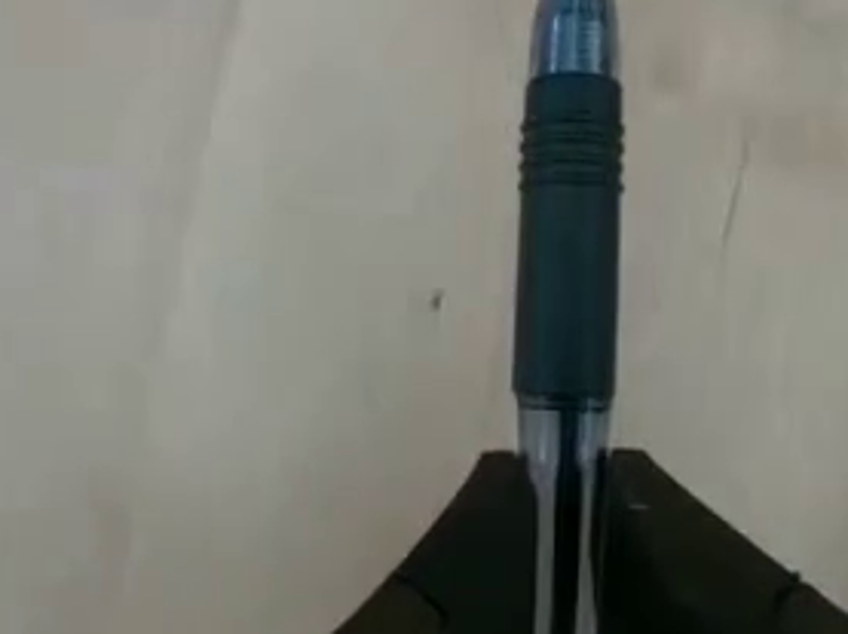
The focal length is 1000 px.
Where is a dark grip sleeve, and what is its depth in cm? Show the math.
Position in the image: (567, 218)
Endpoints: (564, 400), (572, 76)
Span in pixels = sqrt((572 - 564)^2 + (400 - 76)^2) = 324 px
True span ≈ 3.5 cm
Distance from the camera = focal length * true span / span in pixels = 1000 * 3.5 / 324 = 10.8 cm
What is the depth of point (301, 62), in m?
0.140
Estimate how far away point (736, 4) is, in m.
0.141
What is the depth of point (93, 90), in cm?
13.9
